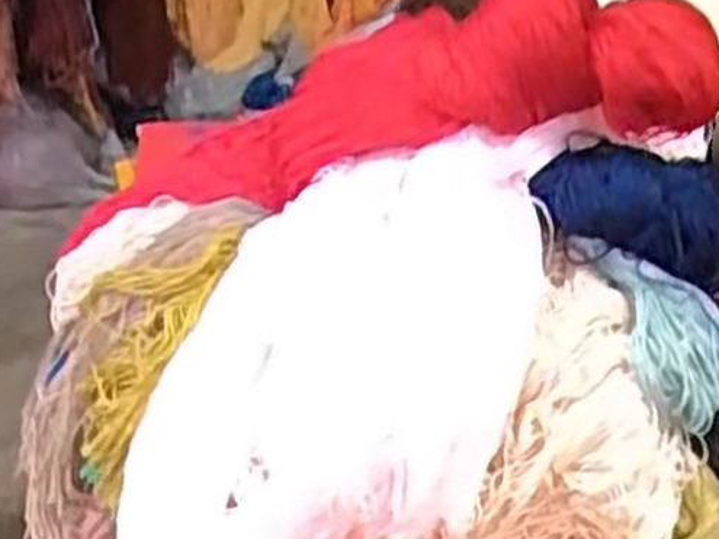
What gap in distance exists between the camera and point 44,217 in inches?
103.27

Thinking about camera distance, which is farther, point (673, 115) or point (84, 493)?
point (84, 493)

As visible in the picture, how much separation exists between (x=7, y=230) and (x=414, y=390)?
2215 mm

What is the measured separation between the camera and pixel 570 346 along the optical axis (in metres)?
0.550

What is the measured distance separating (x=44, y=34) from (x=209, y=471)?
204.5cm

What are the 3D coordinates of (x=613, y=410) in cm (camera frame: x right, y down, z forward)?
(11.9, 6.6, 53.6)

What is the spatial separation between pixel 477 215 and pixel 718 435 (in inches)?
6.36

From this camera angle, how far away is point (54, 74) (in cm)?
258.4

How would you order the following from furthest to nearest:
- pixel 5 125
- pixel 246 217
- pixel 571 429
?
pixel 5 125
pixel 246 217
pixel 571 429

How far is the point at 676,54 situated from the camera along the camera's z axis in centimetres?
56.1

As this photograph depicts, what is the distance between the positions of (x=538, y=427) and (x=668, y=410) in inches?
2.45

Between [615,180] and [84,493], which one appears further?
[84,493]

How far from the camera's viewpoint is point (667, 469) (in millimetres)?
539

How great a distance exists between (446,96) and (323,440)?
18.2cm

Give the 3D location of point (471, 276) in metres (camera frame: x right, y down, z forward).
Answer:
(0.055, 0.004, 0.569)

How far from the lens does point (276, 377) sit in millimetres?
553

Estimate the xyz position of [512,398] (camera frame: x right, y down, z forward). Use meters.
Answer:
(0.073, 0.062, 0.546)

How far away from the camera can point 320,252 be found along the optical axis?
57.0 cm

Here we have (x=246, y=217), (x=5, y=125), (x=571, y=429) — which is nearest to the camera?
(x=571, y=429)

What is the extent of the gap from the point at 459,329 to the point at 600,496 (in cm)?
10.3

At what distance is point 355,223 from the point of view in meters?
0.570

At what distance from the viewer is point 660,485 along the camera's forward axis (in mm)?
533

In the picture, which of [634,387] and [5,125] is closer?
[634,387]
